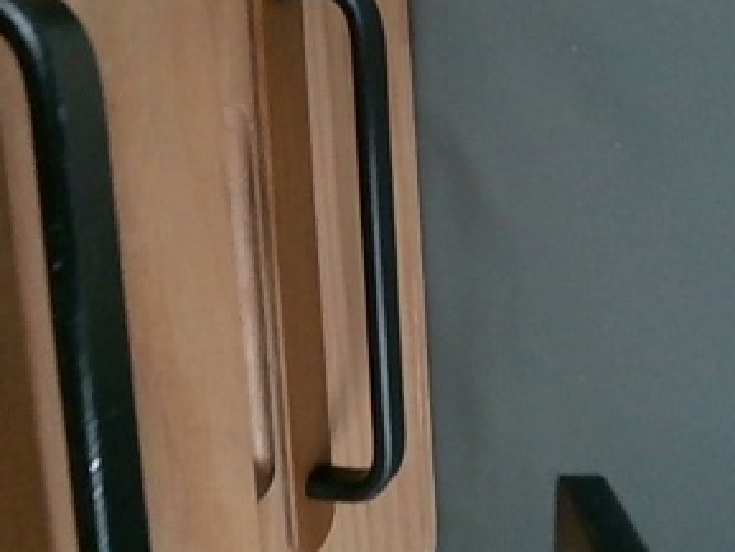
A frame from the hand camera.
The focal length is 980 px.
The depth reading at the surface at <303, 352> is 32.1 cm.
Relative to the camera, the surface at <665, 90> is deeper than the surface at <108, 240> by 22.5 cm.
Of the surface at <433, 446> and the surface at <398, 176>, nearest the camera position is the surface at <398, 176>.
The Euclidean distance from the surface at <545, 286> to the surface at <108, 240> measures 29.1 cm.
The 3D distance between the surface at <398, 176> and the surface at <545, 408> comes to 12.3 cm.
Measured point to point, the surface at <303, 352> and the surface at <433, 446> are 16.2 cm apart.
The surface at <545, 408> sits 44.0 cm from the camera.
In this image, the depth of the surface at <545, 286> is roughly 42.5 cm.
